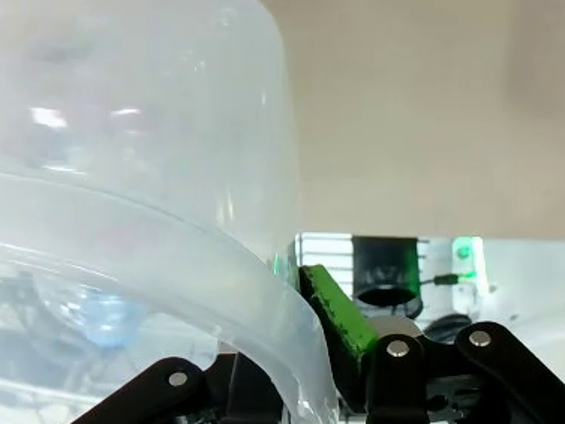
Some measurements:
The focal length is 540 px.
Q1. Estimate the distance between the camera and the surface at (418, 81). Tell me briefly.
A1. 310 millimeters, roughly.

Q2. With the surface at (481, 23) as zero, what's the depth of the surface at (493, 132)? Tell me briefly.
A2. Approximately 56 millimeters.

Q3. What's the depth to the surface at (405, 48)? Tell me briefly.
A3. It's about 295 millimeters away.

Q4. In this picture, how far from the camera is the surface at (564, 192)? Tell me briefly.
A4. I'd say 366 millimeters.

Q5. If you measured straight from the surface at (564, 192) to the surface at (493, 132) with a ruler, what would you get? Tell me briefly.
A5. About 87 millimeters apart.

Q6. Need the farther of the surface at (535, 417) and the surface at (411, 277) from the camera. Tell me briefly.
A6. The surface at (411, 277) is the farther one.

Q7. What's the spatial distance between the surface at (411, 277) and the surface at (535, 417)? Tell me briefly.
A7. It's about 506 millimeters.

